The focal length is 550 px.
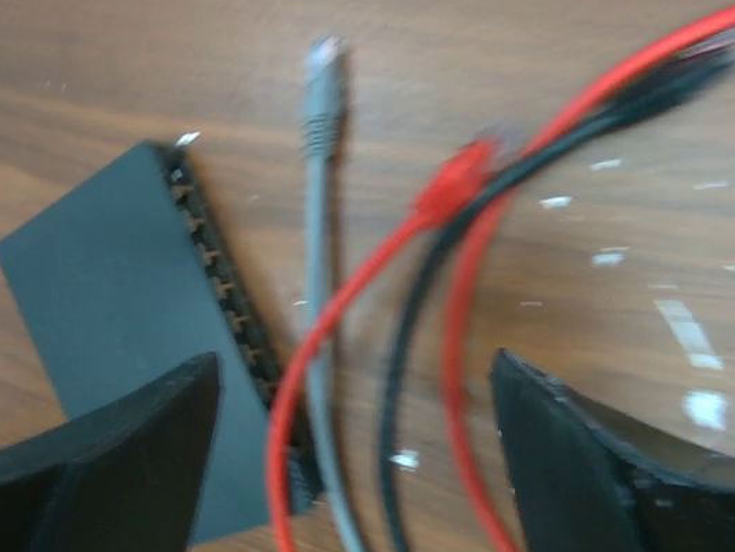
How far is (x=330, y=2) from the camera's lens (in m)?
0.206

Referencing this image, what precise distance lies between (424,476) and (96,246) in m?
0.163

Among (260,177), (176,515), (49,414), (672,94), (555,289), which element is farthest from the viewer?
(49,414)

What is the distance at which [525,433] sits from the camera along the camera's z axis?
11.7 cm

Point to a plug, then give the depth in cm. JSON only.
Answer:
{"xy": [320, 89], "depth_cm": 20.8}

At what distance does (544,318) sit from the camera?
0.629 ft

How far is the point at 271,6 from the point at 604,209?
14.5cm

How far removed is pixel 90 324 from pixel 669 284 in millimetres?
223

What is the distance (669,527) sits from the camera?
63 mm

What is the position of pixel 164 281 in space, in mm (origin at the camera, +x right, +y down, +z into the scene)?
(-80, 2, 213)

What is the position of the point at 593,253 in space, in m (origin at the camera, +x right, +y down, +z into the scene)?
(0.076, -0.007, 0.185)

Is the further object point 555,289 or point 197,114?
point 197,114

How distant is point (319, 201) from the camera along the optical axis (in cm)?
21.3

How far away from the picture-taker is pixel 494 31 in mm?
188

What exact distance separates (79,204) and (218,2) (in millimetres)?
99

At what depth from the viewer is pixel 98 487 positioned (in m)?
0.078

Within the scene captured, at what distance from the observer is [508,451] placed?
13.1cm
